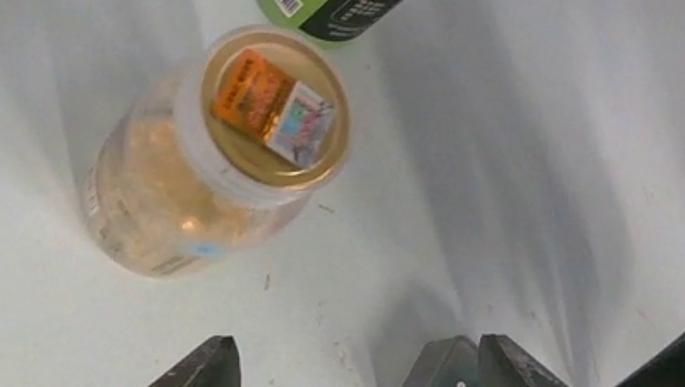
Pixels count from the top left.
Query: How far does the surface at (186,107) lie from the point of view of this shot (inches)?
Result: 6.4 inches
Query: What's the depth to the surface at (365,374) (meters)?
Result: 0.270 meters
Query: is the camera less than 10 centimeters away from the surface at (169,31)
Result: no
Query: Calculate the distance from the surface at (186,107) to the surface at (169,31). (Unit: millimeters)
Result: 111 millimeters
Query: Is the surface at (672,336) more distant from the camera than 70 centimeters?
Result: no
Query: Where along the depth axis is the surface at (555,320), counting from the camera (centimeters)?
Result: 32.3 centimeters
